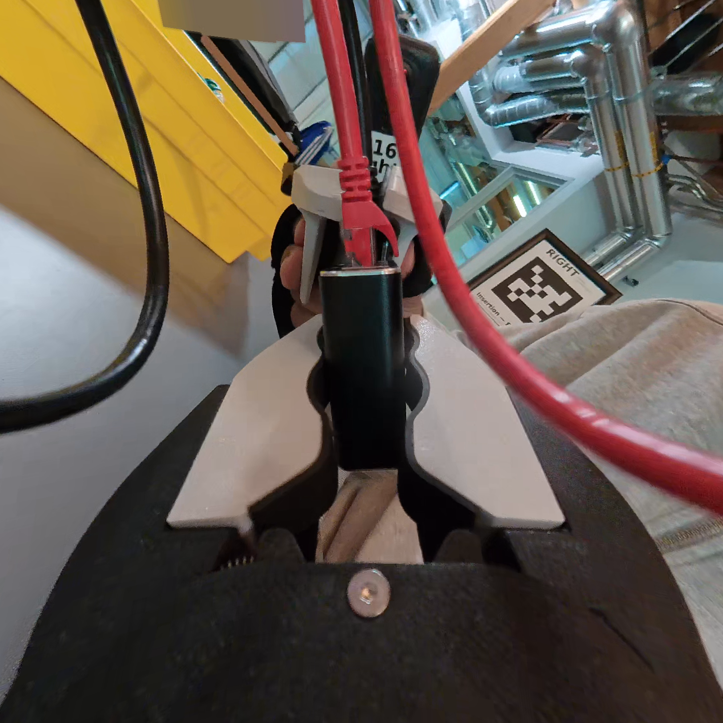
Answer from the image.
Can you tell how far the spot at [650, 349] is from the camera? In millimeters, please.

Approximately 298 mm

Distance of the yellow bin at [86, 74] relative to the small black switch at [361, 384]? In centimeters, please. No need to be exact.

Approximately 31 cm

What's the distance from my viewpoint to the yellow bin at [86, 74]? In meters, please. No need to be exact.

Approximately 0.25 m

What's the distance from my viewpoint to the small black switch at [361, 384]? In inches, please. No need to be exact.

Approximately 4 in

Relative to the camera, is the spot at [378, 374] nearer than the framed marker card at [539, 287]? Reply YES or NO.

YES

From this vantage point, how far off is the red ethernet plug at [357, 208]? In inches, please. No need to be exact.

Approximately 4 in

